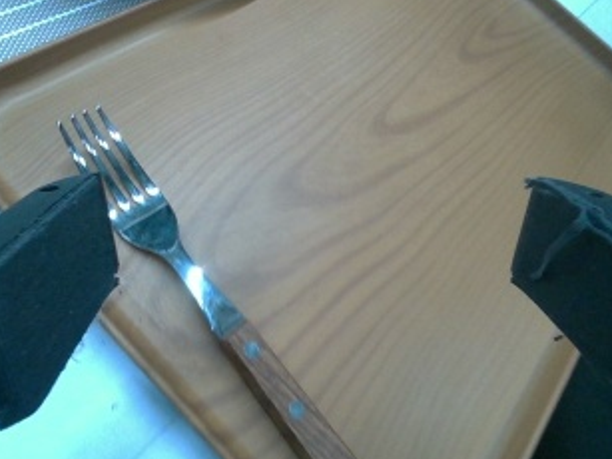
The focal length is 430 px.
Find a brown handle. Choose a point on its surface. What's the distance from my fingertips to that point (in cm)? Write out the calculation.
Where the fingertips would meet: at (304, 214), depth ~ 10.8 cm
Brown handle: at (321, 450), depth ~ 16.2 cm
Ahead = object depth - fingertip depth = 16.2 - 10.8 = 5.4 cm
Right of the fingertips ~ 0.9 cm
Down from the fingertips ~ 8.6 cm
Straight-line distance = sqrt(ahead**2 + right**2 + down**2) = sqrt(5.4**2 + 0.9**2 + 8.6**2) = 10.2 cm
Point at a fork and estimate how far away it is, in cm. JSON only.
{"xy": [142, 216], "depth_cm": 17.5}
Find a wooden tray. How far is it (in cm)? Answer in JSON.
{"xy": [341, 122], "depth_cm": 22.9}
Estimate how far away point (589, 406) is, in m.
0.203
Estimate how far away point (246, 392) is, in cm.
16.4
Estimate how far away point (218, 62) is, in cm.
22.1
